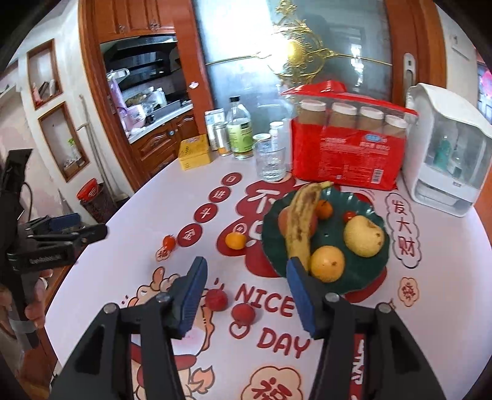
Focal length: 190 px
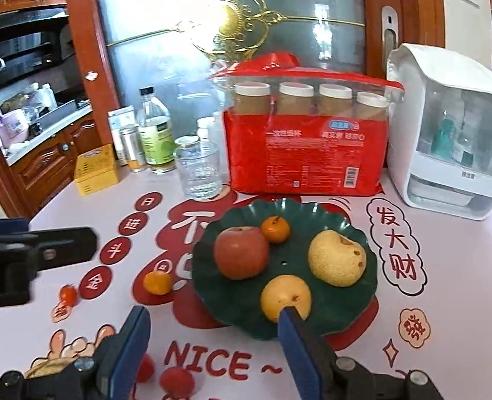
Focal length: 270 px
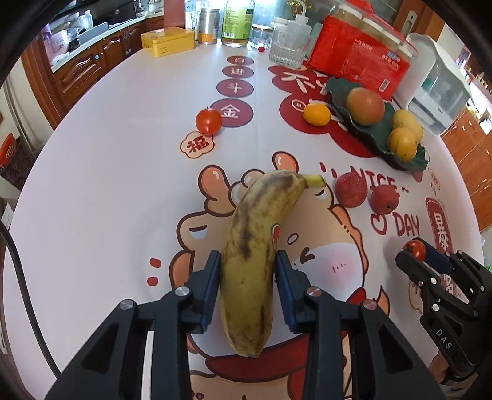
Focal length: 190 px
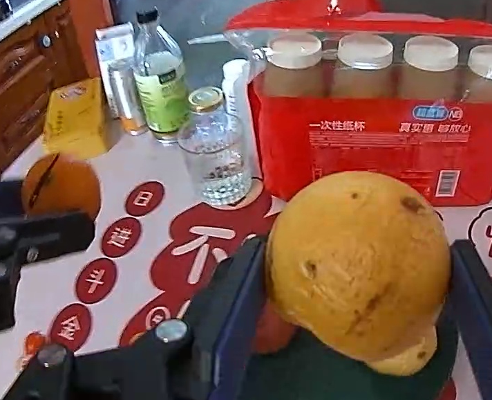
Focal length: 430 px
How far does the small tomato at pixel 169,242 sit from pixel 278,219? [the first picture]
21.4 cm.
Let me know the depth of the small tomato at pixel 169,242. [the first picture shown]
34.2 cm.
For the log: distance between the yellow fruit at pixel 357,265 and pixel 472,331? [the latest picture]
3.1 cm.
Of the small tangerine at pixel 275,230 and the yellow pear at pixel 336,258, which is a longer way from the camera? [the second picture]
The small tangerine.
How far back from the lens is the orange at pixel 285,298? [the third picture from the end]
24.6 cm.
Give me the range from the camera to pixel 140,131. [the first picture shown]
113.2 cm.
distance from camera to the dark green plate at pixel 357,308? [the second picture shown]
25.8 cm.
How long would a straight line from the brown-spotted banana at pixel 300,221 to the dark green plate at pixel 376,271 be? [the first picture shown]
15.3 cm.
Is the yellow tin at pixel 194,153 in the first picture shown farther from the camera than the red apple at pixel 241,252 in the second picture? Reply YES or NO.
YES.
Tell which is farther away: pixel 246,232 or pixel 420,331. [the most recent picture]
Pixel 246,232.
